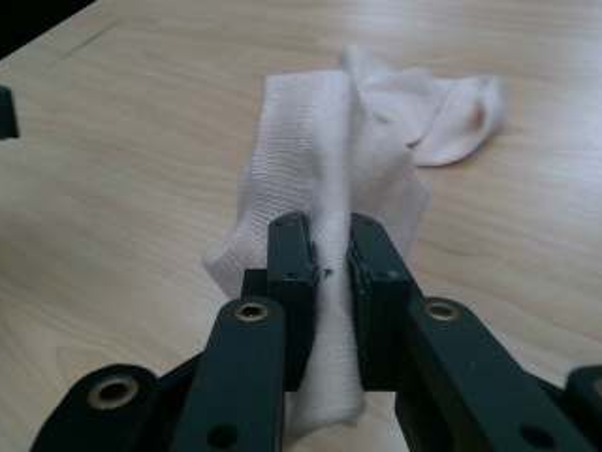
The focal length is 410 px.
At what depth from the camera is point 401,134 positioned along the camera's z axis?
0.738ft

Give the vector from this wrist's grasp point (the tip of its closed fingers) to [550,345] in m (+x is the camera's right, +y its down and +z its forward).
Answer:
(0.090, 0.037, 0.046)

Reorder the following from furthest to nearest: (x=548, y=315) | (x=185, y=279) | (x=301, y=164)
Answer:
(x=185, y=279) > (x=548, y=315) > (x=301, y=164)

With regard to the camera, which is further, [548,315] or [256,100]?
[256,100]

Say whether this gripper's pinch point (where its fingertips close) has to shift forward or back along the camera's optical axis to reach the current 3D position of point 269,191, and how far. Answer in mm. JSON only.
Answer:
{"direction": "back", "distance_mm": 21}

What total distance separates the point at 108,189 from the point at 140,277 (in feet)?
0.258

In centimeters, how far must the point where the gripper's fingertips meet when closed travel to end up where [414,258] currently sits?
9.3

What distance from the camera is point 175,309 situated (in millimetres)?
193

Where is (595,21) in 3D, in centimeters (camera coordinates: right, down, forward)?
(20.4, -14.2, 28.8)

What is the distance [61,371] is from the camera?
18.1 centimetres

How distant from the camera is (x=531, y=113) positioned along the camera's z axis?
24.0 cm

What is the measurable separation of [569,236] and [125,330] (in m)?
0.209

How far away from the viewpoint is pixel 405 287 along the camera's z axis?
0.065m

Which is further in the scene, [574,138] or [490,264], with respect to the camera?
[574,138]

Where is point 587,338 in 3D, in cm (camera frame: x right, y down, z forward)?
(11.0, 4.3, 15.9)

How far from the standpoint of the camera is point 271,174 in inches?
3.57

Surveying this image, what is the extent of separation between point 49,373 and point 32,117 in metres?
0.233

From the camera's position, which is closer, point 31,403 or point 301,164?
point 301,164

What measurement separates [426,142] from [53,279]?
216mm

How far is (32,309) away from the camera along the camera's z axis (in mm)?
204

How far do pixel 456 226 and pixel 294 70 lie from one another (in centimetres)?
17.8

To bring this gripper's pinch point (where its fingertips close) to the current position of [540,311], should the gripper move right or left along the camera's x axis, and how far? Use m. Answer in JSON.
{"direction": "right", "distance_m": 0.092}

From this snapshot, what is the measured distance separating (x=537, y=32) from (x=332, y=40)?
146mm

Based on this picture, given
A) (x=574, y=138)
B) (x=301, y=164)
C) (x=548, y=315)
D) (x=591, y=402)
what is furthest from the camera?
(x=574, y=138)

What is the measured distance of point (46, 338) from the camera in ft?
0.634

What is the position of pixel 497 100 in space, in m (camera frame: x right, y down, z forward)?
(0.109, -0.069, 0.229)

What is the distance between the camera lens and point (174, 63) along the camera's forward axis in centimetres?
34.2
